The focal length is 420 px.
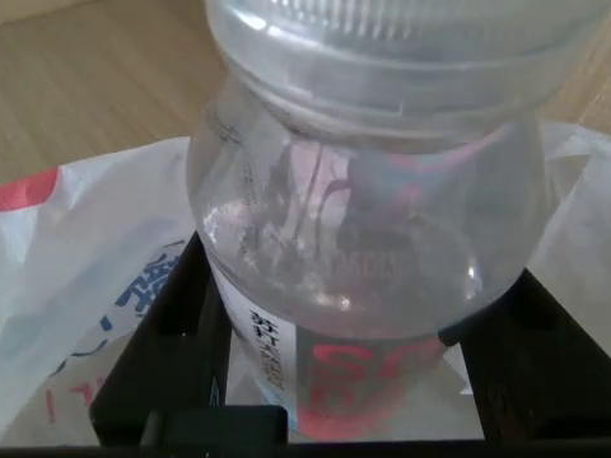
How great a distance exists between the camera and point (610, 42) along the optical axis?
0.744 ft

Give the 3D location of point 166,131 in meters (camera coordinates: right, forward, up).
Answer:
(-0.094, 0.280, 0.066)

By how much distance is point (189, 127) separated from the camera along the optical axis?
285mm

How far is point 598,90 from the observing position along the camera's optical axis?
0.794 ft

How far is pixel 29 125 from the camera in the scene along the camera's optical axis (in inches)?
10.71

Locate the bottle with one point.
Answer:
(372,191)

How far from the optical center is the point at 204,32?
0.359 metres

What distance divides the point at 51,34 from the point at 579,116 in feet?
1.296

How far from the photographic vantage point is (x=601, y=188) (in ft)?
0.868

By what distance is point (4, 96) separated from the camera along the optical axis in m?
0.286

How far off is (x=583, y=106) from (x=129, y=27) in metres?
0.349

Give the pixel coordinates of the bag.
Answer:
(8, 293)

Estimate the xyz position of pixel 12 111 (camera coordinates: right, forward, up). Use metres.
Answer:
(-0.199, 0.278, 0.080)

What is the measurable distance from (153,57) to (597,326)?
13.96 inches

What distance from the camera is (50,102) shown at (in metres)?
0.287
